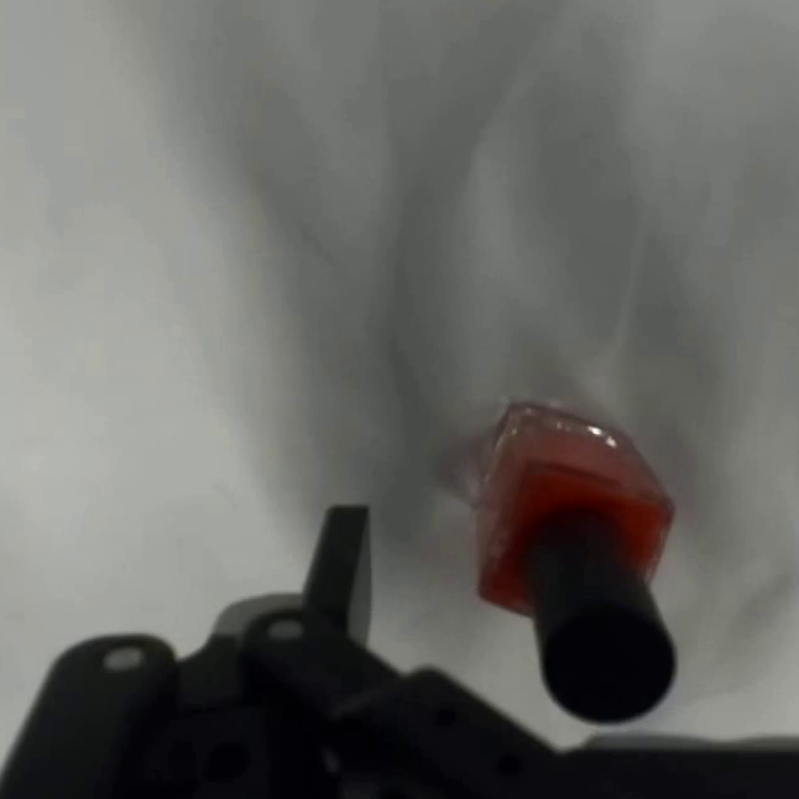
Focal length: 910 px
camera range to the black cap at pixel 607,654 ... 115mm
true width of the black cap at pixel 607,654 ... 16mm
